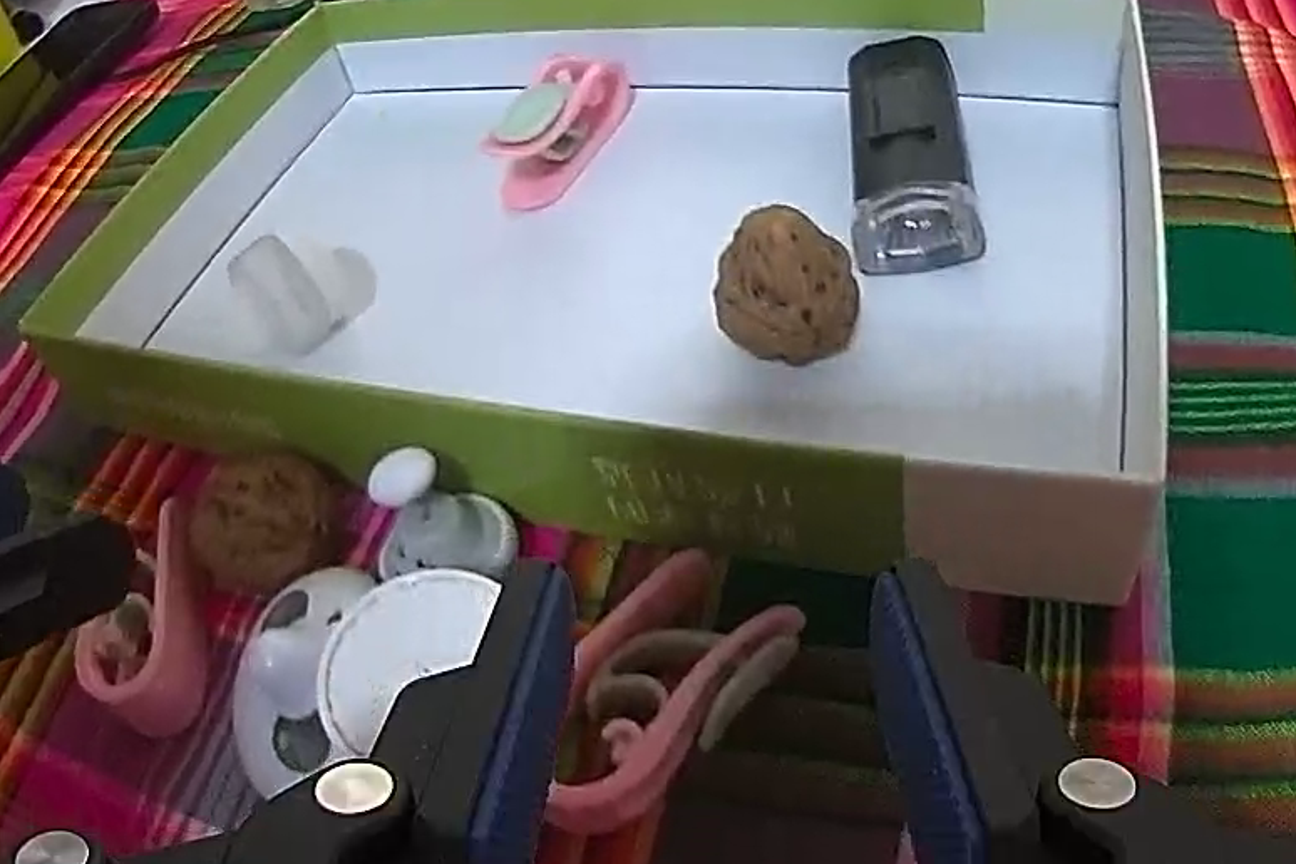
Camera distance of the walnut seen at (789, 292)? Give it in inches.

7.4

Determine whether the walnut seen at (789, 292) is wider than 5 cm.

No

